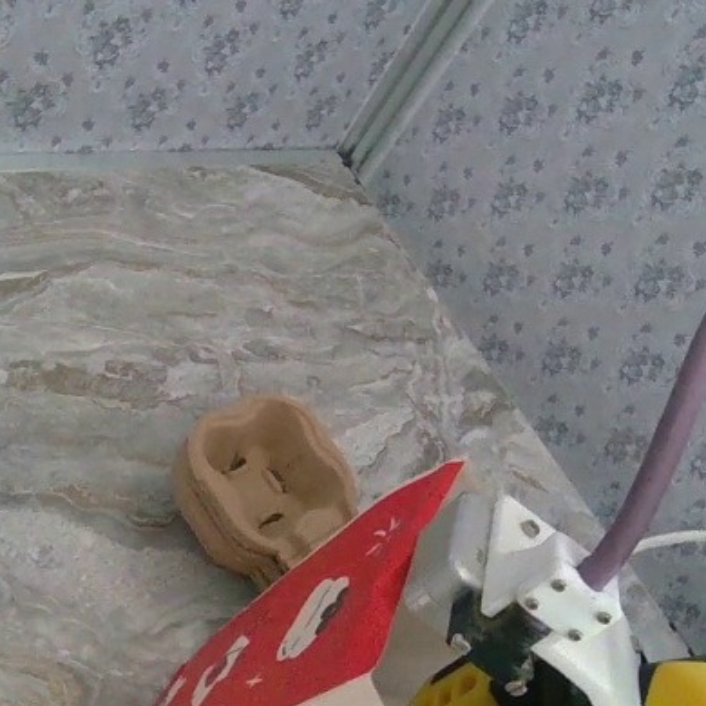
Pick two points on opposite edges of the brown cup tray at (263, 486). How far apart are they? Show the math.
Actual span ~ 11.3 cm
Opposite edges: (194, 532), (326, 433)
Apparent span = sqrt((326 - 194)**2 + (532 - 433)**2) = 165 px
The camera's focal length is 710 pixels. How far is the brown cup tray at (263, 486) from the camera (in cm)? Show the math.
Distance from the camera = focal length * actual span / apparent span = 710 * 11.3 / 165 = 48.6 cm
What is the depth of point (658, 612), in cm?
69.2
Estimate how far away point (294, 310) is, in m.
0.673
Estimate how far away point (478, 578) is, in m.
0.193
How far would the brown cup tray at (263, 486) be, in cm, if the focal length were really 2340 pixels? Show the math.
Distance from the camera = focal length * actual span / apparent span = 2340 * 11.3 / 165 = 160.3 cm
